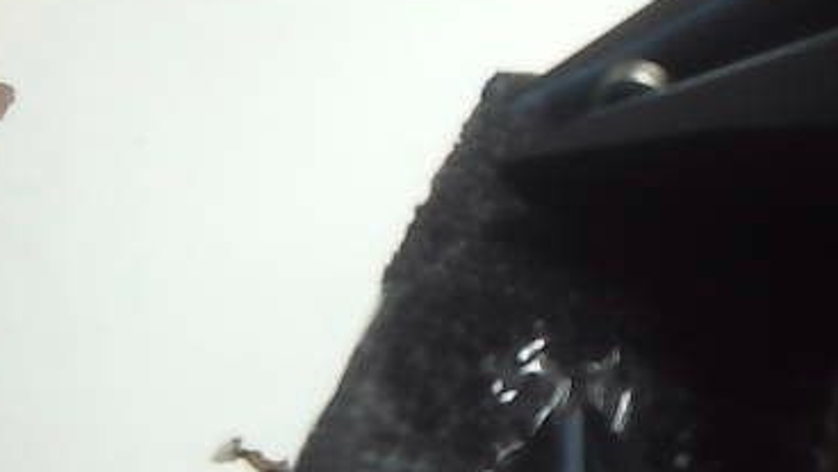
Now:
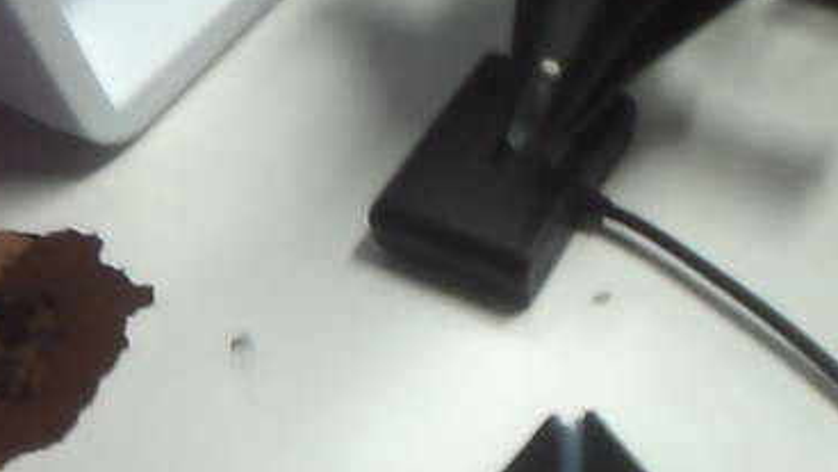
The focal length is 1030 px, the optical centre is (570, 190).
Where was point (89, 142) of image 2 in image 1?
out of view
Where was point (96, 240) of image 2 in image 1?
out of view
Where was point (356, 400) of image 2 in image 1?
out of view
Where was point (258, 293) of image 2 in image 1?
out of view
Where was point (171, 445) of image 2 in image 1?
out of view
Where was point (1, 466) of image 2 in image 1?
out of view
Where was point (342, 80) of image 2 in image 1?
out of view
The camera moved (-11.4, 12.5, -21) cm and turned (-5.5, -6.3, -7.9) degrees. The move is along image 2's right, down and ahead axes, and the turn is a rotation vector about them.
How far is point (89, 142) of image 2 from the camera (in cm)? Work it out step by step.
Match in image 1: out of view, so can't triangulate
Depth: about 33.4 cm
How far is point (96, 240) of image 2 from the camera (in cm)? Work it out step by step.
Match in image 1: out of view, so can't triangulate
Depth: about 31.0 cm
